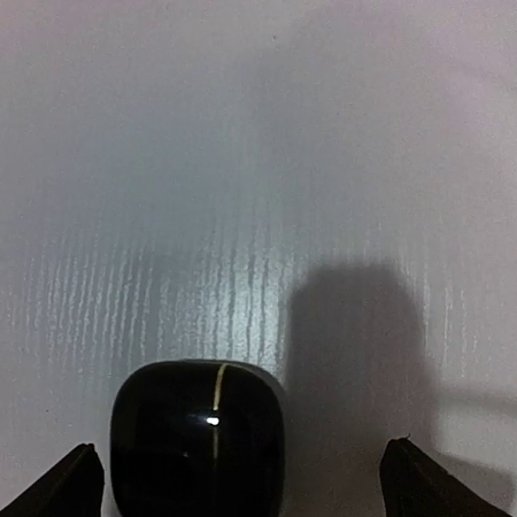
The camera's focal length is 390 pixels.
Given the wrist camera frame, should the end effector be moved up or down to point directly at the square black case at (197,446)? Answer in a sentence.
The answer is up.
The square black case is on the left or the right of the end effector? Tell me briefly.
Looks like left.
